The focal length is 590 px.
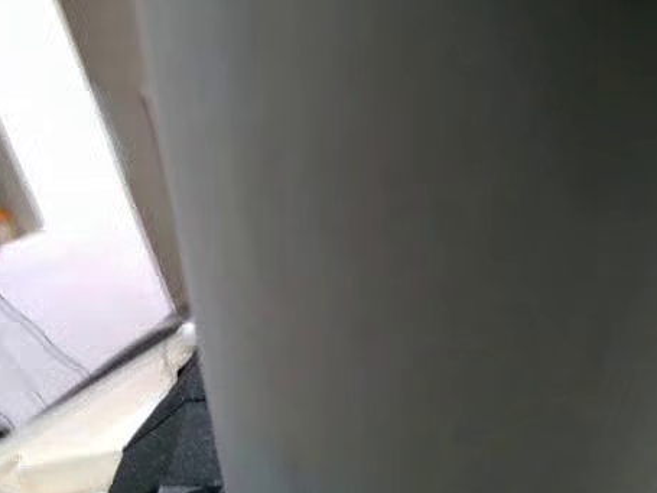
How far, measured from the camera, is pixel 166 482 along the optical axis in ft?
0.204

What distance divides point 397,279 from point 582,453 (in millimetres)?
25

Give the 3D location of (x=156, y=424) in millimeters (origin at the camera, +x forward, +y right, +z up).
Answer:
(71, -21, -22)

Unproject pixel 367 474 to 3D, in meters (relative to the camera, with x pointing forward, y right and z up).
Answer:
(0.055, 0.004, -0.022)

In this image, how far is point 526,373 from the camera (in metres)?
0.049

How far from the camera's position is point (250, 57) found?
0.143ft

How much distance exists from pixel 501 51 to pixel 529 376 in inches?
1.05

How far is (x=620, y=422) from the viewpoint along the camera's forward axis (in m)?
0.053

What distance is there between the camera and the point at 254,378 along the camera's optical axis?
0.183 feet

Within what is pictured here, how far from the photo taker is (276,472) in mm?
58

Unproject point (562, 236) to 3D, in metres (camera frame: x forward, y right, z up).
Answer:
(0.044, 0.018, 0.001)

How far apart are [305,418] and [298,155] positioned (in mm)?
25

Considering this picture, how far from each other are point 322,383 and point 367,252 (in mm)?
14

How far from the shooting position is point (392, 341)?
4.9 cm

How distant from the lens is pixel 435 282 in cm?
4.7

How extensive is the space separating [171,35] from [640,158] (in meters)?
0.037

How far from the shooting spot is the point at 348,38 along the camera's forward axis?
0.135ft
